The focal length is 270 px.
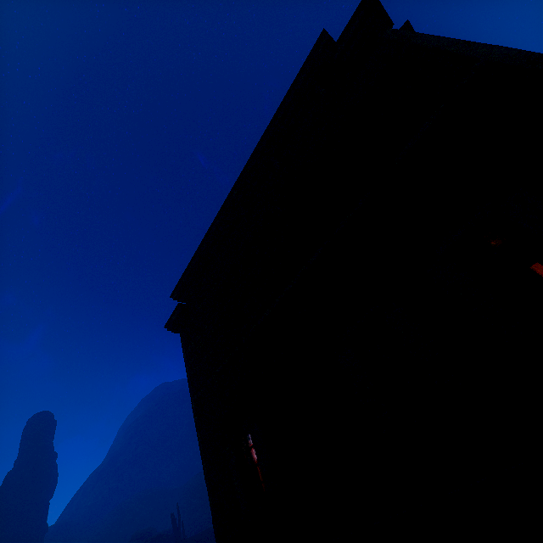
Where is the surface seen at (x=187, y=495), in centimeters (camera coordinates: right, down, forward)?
(-1873, 4980, 6025)

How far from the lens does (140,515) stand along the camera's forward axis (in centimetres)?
6125

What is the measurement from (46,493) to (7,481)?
304 inches

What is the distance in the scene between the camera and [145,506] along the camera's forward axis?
63.2 meters

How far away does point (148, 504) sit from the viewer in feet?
210

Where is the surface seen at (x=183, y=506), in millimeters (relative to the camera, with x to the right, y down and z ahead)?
(-18931, 50758, 58531)

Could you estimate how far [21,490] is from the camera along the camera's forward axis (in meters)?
52.8

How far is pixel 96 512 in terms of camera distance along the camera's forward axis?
241ft

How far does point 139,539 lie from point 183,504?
38.8 feet

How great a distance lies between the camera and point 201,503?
182ft

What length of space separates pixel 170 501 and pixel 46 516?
2400 centimetres

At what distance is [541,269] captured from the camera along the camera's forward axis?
5105 mm

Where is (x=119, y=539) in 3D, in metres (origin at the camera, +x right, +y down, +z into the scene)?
(-32.04, 56.32, 57.12)

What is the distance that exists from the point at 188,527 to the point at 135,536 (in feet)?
31.2

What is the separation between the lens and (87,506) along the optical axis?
75.7m

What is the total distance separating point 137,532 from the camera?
1965 inches

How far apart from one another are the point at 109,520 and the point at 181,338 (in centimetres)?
8339
